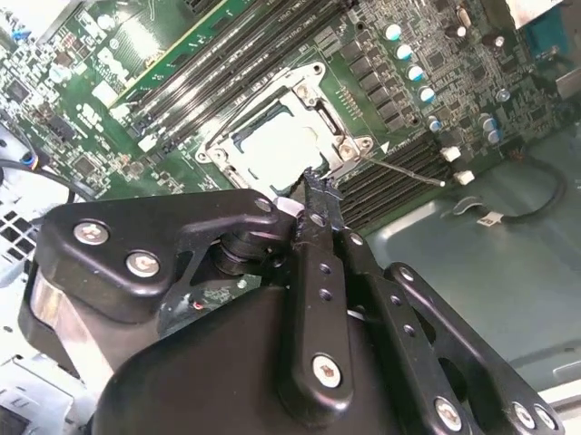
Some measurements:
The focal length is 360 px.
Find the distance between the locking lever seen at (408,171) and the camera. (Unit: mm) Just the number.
239
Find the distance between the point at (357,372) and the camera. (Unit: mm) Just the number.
73
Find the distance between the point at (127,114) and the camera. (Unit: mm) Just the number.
230
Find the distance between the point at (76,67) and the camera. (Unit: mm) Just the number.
217
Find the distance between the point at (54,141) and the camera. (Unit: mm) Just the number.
243
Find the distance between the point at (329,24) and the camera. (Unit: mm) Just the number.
197
